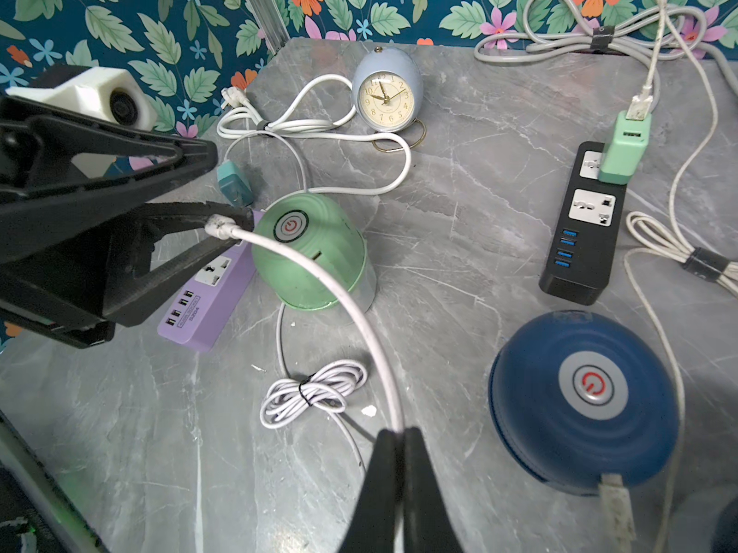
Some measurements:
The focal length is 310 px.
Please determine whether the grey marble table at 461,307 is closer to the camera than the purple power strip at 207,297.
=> yes
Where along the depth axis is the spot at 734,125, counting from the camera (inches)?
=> 11.6 in
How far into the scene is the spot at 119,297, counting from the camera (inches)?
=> 6.4 in
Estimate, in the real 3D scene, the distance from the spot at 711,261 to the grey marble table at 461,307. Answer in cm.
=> 20.8 cm
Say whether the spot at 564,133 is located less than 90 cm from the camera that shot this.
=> yes
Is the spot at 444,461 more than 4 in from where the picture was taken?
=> yes
